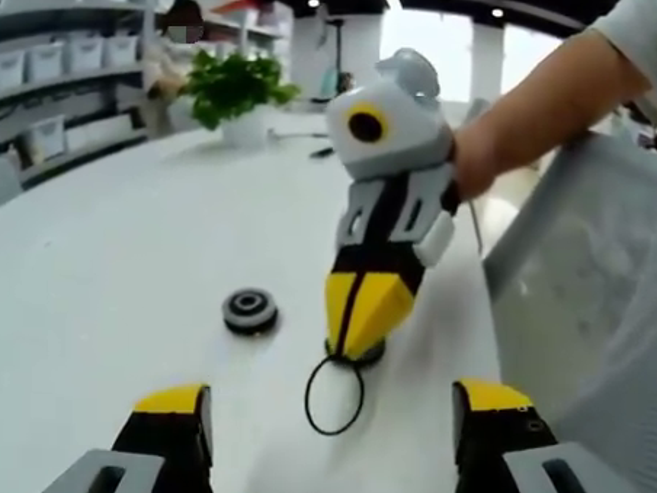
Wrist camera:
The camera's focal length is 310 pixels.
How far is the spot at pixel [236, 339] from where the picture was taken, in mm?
approximately 218 millimetres
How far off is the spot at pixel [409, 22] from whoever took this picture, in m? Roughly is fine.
approximately 3.82 metres
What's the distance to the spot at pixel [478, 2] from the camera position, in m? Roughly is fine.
approximately 3.15 metres
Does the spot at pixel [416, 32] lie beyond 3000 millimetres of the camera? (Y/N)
Y
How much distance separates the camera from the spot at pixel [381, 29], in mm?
approximately 3997 millimetres
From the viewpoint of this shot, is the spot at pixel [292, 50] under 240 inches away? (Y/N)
Y
